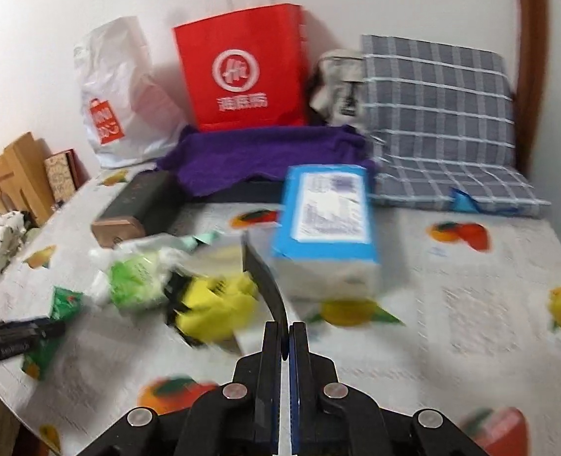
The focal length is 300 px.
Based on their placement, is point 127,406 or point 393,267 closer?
point 127,406

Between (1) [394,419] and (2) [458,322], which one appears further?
(2) [458,322]

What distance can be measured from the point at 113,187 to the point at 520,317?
679 mm

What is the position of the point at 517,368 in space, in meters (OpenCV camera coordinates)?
(0.205, 0.115, 0.180)

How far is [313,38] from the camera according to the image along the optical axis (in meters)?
0.541

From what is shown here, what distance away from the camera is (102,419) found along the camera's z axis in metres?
0.194

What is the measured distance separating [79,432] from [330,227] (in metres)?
0.303

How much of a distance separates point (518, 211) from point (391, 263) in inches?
8.77

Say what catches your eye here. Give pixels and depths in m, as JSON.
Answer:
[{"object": "checked cushion", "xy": [441, 115], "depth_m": 0.419}, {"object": "blue tissue pack", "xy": [326, 224], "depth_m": 0.273}, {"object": "red paper bag", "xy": [244, 71], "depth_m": 0.508}, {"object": "yellow pouch", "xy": [220, 307], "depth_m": 0.219}]

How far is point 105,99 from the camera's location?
49.1 cm

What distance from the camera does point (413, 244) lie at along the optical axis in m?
0.318

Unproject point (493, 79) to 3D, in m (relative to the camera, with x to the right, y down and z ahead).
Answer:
(0.360, -0.266, 0.381)

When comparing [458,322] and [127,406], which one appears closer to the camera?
[127,406]

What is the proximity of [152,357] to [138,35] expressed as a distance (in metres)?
0.569

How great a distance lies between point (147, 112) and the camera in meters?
0.536

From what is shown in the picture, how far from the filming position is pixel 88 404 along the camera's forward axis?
0.205m

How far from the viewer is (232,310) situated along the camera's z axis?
22.0 centimetres

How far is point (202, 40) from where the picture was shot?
48.2 cm
